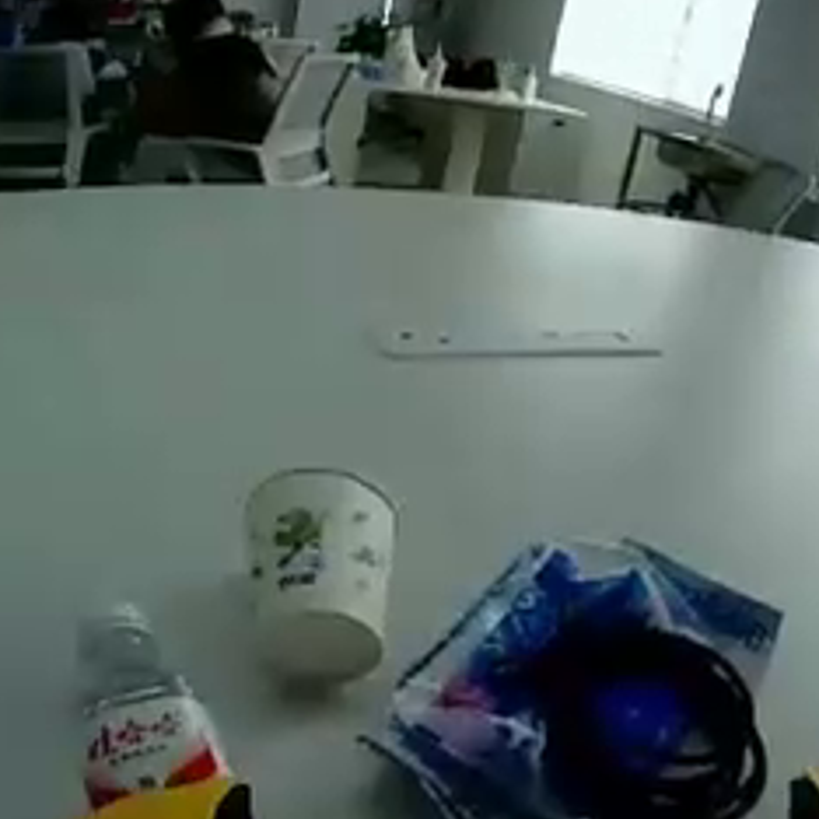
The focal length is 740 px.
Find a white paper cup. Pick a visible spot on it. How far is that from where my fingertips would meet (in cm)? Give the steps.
Where the fingertips would meet: pixel (509, 751), depth ≈ 12.4 cm
White paper cup: pixel (316, 523), depth ≈ 30.2 cm
Forward = object depth − fingertip depth = 30.2 − 12.4 = 17.8 cm
Right of the fingertips ≈ -8.4 cm
Down from the fingertips ≈ -2.7 cm
Total distance = √(forward² + right² + down²) = √(17.8² + (-8.4)² + (-2.7)²) = 19.9 cm
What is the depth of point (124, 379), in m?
0.473
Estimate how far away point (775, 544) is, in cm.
47.3
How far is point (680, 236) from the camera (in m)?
1.274
